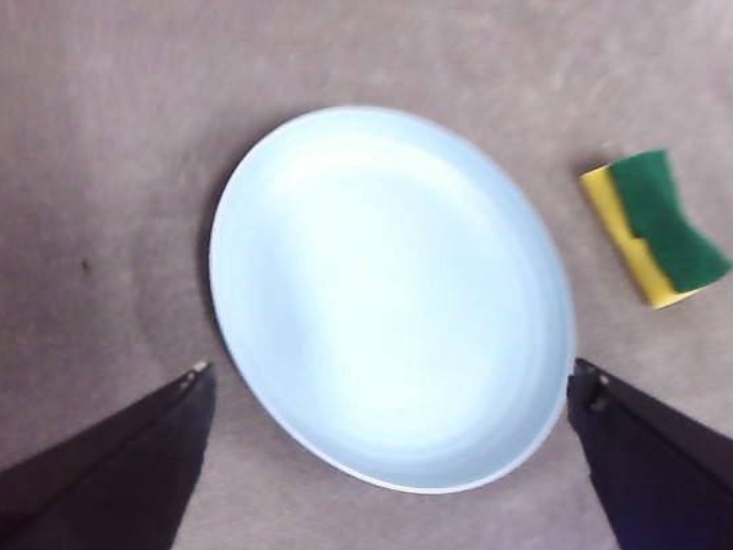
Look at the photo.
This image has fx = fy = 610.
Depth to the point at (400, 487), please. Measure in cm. Depth: 26cm.
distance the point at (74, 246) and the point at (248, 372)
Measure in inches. Just about 4in.
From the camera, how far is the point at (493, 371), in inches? Maybe 13in.
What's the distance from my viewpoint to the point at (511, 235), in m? It's 0.36m away.
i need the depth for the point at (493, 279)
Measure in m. 0.36m, roughly.
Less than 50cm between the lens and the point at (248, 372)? Yes
